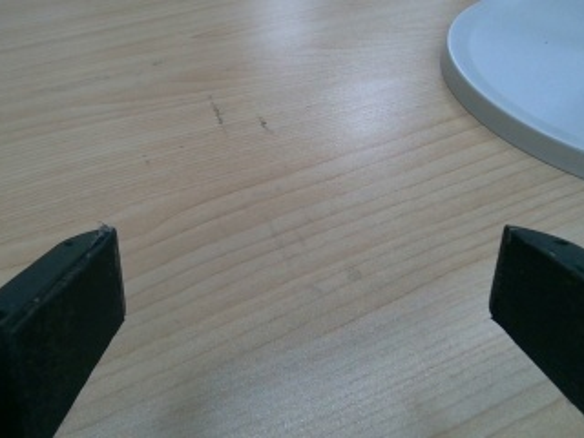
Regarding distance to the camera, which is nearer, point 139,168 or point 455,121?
point 139,168

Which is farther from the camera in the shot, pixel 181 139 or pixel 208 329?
pixel 181 139

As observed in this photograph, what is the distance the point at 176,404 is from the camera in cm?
12.0

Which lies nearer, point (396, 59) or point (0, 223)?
point (0, 223)

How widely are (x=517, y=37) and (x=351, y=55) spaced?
98mm

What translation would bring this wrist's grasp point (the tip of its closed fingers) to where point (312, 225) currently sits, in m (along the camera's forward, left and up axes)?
(0.053, -0.007, 0.005)

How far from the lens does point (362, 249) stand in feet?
0.520

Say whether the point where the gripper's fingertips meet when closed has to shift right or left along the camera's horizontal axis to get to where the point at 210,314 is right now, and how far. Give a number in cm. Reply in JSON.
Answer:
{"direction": "left", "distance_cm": 3.0}

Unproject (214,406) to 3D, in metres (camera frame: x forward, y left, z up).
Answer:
(0.120, 0.024, -0.058)

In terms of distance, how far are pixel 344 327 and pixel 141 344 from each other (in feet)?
0.229

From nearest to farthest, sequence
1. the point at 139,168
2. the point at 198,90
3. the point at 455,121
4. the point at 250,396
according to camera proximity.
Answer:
the point at 250,396 → the point at 139,168 → the point at 455,121 → the point at 198,90

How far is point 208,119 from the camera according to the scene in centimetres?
21.5

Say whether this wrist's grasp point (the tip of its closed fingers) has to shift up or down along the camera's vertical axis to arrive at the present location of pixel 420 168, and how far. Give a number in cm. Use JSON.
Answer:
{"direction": "up", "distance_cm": 3.1}

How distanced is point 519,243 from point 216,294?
9.9 cm

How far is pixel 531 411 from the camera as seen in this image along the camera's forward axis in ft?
0.395

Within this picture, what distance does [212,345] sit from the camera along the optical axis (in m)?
0.132

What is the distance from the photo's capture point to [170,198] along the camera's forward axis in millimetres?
177

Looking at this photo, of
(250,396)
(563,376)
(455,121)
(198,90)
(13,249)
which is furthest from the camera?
(198,90)

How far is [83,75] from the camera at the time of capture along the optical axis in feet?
0.815

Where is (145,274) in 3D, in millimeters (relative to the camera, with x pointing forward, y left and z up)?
(151, 58, -22)

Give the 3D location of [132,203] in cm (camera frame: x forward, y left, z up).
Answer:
(17.5, 7.3, 0.7)

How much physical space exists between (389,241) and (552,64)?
0.154m

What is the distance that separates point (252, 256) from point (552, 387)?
10.6 cm

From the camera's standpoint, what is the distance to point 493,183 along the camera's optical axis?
182 millimetres

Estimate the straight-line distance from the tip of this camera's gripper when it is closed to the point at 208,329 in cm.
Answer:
4.9

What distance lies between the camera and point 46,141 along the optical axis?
205 mm
